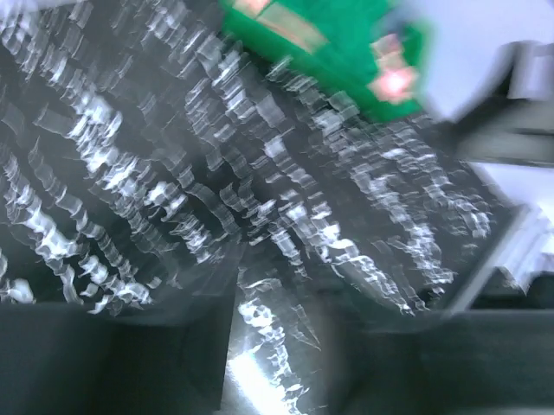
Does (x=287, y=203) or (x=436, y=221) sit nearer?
(x=287, y=203)

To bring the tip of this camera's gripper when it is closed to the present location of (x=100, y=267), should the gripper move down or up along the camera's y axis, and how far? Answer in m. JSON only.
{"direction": "down", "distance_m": 0.048}

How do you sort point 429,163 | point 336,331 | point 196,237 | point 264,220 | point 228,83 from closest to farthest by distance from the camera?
point 336,331, point 196,237, point 264,220, point 228,83, point 429,163

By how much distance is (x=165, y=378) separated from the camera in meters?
0.061

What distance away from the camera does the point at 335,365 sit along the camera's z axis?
0.301 ft

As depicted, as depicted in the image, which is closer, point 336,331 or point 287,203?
point 336,331

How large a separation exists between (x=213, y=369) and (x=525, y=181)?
848mm

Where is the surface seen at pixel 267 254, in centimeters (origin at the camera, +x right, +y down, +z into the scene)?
(-1.5, 6.2, 47.8)

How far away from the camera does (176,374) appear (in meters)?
0.063

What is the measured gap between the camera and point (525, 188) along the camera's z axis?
2.408 ft

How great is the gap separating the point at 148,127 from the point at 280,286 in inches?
11.44

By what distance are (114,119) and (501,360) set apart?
51.3cm

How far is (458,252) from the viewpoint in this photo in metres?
0.616

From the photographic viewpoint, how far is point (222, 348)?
11.5 centimetres

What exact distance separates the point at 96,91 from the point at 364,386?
52.2cm

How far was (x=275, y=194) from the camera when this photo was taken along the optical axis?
1.689 feet

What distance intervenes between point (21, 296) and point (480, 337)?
446 mm

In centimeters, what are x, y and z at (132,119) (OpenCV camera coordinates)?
(-20.5, -12.7, 47.0)

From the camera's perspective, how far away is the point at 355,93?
23.21 inches

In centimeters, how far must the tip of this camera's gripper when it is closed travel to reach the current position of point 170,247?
31.4

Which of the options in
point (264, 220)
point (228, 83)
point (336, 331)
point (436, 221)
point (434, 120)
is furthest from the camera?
point (434, 120)

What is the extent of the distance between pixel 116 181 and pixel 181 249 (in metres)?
0.122

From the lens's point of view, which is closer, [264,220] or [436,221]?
[264,220]

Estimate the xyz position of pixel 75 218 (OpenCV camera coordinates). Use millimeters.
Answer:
(-243, 9, 402)

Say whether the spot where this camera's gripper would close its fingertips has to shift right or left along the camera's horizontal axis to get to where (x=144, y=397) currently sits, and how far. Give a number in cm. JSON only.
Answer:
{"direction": "left", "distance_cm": 2.1}

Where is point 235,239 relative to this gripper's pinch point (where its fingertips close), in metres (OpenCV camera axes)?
(-0.057, 0.020, 0.318)

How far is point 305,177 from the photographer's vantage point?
0.545 meters
